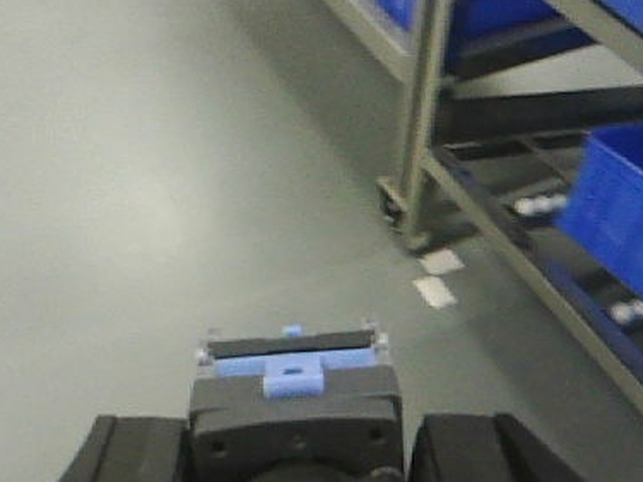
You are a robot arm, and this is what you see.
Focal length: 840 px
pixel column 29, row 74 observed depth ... 79.7in
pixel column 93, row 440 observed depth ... 4.2in
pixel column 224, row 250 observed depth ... 64.5in
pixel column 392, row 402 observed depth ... 4.5in
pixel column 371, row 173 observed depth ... 71.3in
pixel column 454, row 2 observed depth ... 49.3in
